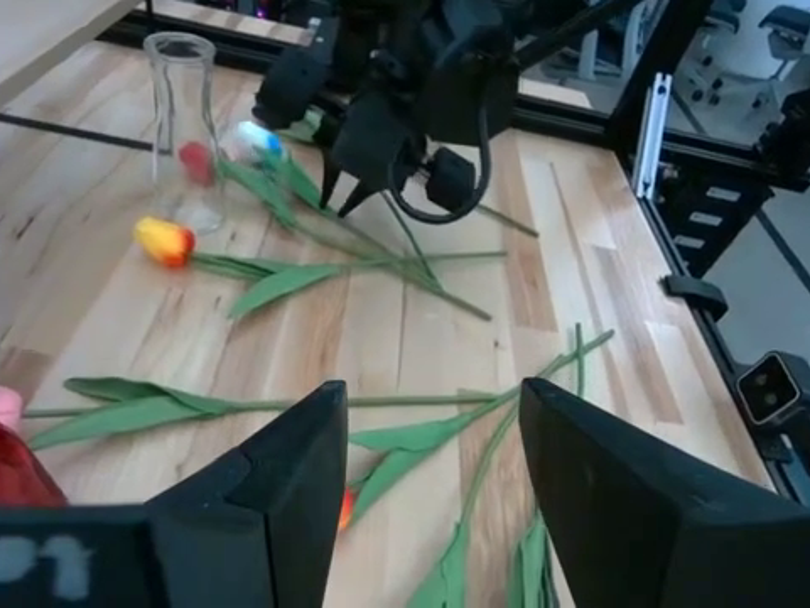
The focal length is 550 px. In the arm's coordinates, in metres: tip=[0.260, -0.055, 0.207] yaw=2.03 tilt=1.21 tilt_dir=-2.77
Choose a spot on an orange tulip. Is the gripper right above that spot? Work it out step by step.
Orange tulip: at (167, 238)
Where the gripper would land: below the picture
Gap right in the picture ≈ -0.141 m
Gap up in the picture ≈ 0.273 m
Picture right, in the arm's axes = (cos(yaw), sin(yaw)) = (cos(2.03), sin(2.03)) = (-0.443, 0.896)
Picture up, in the arm's axes = (-sin(yaw), cos(yaw)) = (-0.896, -0.443)
Move = gap right * picture right + gap up * picture up = -0.141 * (-0.443, 0.896) + 0.273 * (-0.896, -0.443) = (-0.182, -0.247) m
Goal = tip + move = (0.260, -0.055) + (-0.182, -0.247) = (0.078, -0.302) m
Distance to move = sqrt((-0.182)^2 + (-0.247)^2) = 0.307 m
Lined up (within 0.02 m)? 0.307 >= 0.02, so no
